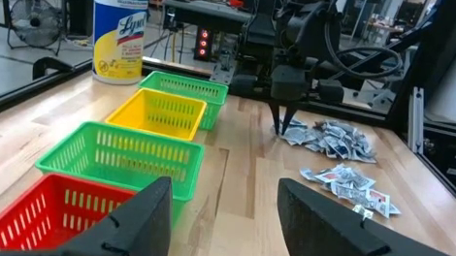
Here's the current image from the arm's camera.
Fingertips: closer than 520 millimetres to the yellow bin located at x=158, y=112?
Yes.
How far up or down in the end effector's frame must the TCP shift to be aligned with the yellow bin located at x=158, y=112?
Down by 82 millimetres.
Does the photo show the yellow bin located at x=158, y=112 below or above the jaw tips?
Above.
